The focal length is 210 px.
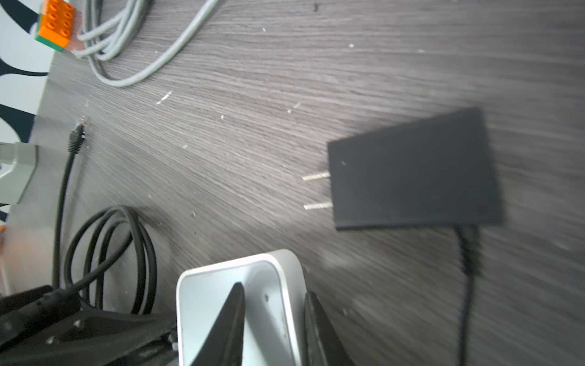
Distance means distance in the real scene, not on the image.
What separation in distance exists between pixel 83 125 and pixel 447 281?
0.400m

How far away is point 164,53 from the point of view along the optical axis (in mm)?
191

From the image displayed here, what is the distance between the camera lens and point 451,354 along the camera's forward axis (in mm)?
77

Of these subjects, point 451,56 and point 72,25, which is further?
point 72,25

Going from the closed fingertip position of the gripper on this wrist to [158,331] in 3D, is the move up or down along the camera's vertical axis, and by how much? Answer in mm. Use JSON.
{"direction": "down", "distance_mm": 34}

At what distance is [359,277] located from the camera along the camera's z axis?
0.095m

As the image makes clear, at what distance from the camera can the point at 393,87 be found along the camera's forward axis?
0.321 feet

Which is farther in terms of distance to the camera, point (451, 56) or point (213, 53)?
point (213, 53)

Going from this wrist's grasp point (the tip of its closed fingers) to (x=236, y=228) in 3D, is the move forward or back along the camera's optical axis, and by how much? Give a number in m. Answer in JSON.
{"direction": "forward", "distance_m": 0.038}

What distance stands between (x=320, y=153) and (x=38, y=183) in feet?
1.629

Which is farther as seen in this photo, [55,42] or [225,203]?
[55,42]

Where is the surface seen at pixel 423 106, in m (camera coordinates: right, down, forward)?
(0.064, -0.033, 0.091)

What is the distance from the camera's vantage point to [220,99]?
154mm

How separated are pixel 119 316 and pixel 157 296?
25 millimetres

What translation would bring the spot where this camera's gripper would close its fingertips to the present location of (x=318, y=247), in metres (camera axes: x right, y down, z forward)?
(0.021, -0.020, 0.012)

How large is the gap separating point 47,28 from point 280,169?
502 mm

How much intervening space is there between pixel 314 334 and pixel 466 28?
0.426 feet

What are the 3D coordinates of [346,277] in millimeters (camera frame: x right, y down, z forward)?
(32, 41, 98)

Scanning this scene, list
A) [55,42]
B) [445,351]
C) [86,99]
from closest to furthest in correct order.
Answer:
1. [445,351]
2. [86,99]
3. [55,42]

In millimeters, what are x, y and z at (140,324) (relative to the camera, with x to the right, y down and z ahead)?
(-94, 88, 138)

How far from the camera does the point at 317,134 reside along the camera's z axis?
0.372 feet

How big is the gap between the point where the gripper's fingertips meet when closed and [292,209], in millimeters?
44

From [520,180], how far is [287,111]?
105mm

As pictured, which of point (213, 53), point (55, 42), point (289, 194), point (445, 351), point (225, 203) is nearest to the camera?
point (445, 351)

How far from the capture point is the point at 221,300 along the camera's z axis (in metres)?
0.101

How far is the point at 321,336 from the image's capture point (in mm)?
67

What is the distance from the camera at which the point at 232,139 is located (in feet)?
0.472
